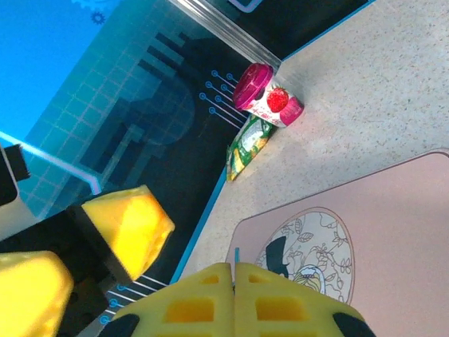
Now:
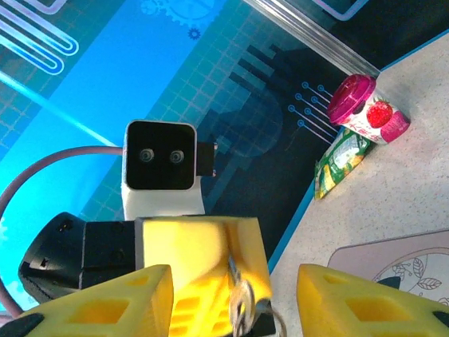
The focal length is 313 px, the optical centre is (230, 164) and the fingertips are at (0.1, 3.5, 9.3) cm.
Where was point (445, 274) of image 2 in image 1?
[316, 227]
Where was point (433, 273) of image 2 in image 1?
[308, 228]
